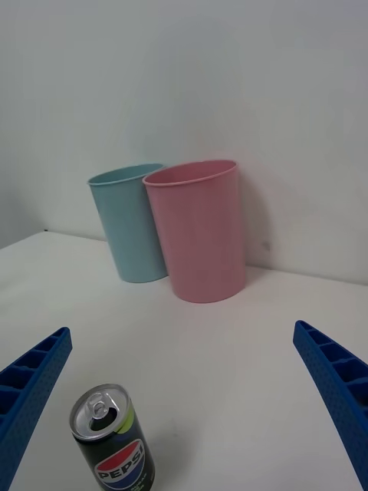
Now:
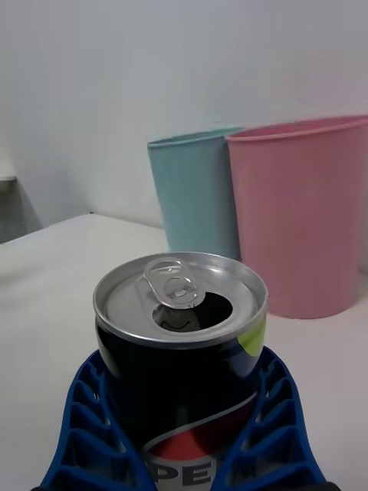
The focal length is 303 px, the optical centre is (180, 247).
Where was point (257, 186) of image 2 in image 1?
[166, 215]
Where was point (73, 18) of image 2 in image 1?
[19, 66]
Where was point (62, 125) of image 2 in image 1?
[12, 152]
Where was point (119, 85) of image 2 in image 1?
[63, 124]
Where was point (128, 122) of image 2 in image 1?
[73, 154]
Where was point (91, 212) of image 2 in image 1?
[45, 229]
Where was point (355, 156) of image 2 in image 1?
[223, 194]
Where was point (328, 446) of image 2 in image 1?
[208, 373]
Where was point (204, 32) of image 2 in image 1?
[128, 93]
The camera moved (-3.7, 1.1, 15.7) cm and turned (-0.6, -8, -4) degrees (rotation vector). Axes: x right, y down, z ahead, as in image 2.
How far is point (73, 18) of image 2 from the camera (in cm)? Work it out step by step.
Same point in image 1: (19, 66)
Lens distortion: too large to triangulate
Estimated depth: about 70.6 cm
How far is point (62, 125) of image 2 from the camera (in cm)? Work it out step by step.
Same point in image 1: (12, 152)
Lens distortion: small
With the camera's turn undone = (12, 152) rotated by (0.6, 8, 4) degrees = (70, 145)
Shift in y = 145 - 125 = 20 px
Pixels from centre = 145 - 247 = -102 px
Depth = (focal length * move down - pixels from centre * move ahead) / shift = (303 * 1.1 - (-102) * 15.7) / 20 = (333.3 - (-1601.4)) / 20 = 1934.7 / 20 = 96.7 cm
